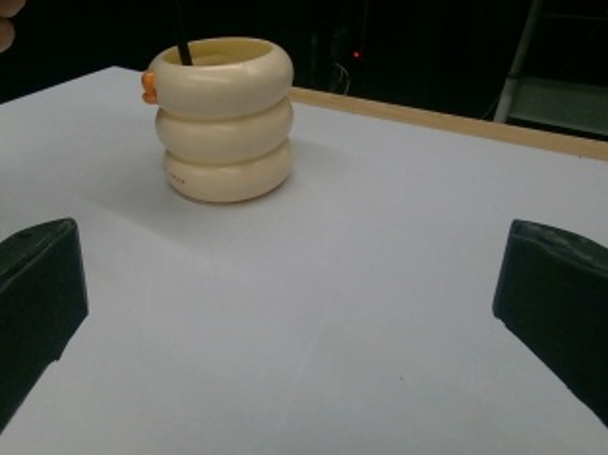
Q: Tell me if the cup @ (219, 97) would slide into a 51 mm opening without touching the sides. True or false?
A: False
